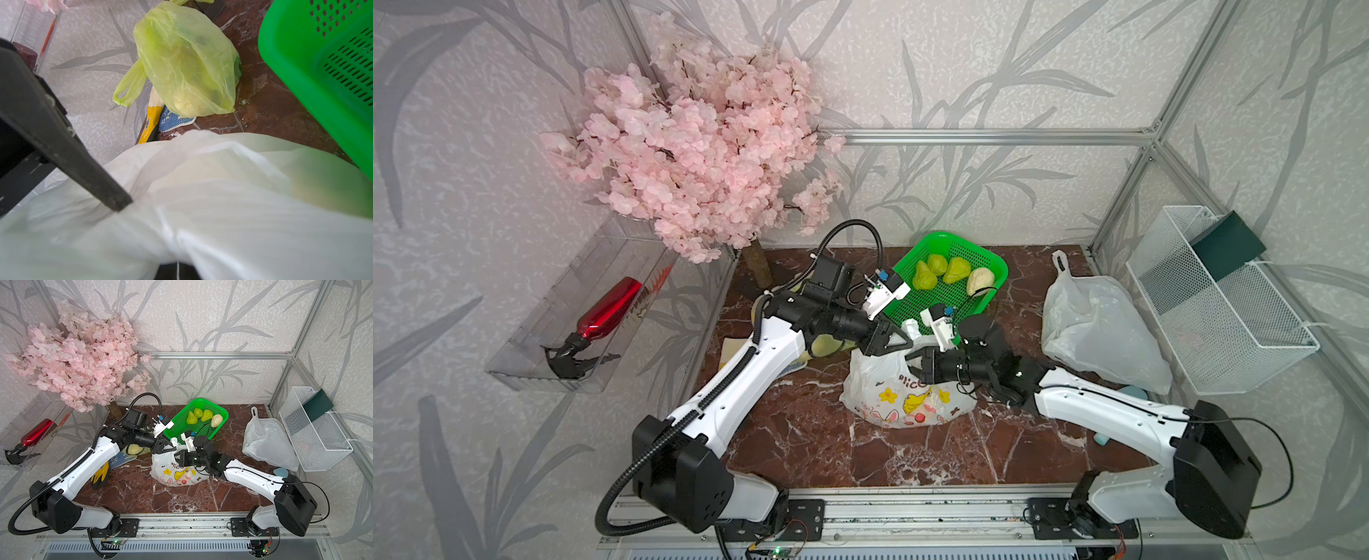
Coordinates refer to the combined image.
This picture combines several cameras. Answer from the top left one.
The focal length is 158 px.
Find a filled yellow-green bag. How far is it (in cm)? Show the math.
Pixel: (185, 63)
Opposite edges: (137, 51), (241, 71)
Apparent span = sqrt((241 - 137)^2 + (71 - 51)^2) = 106 px
Actual span ≈ 19.5 cm
Distance from the camera = focal length * actual span / apparent span = 158 * 19.5 / 106 = 29.1 cm
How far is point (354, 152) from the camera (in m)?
0.114
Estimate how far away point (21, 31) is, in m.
0.414
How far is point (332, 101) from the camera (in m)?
0.132
